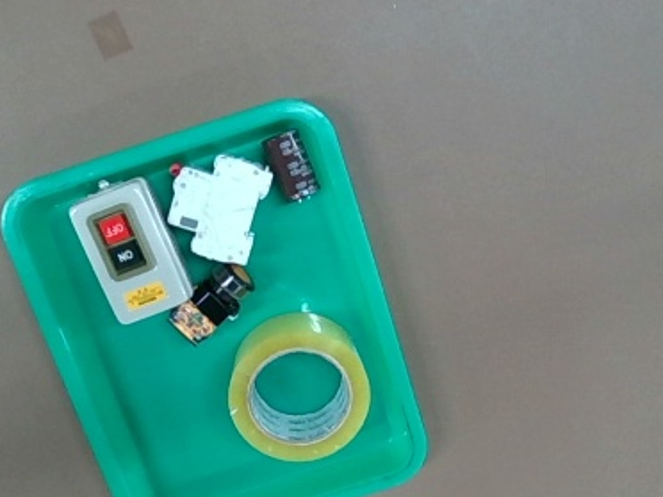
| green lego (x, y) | not visible |
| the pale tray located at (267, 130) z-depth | not visible |
| camera range to pixel (523, 234) | 58.2 cm |
| range to the green tray located at (175, 458) | 58.7 cm |
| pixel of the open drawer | not in view |
